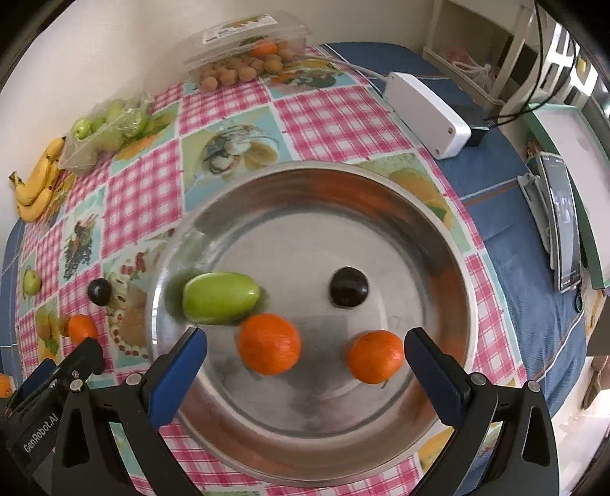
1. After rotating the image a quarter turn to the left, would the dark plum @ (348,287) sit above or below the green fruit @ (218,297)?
above
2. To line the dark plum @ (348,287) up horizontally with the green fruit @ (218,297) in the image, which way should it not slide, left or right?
right
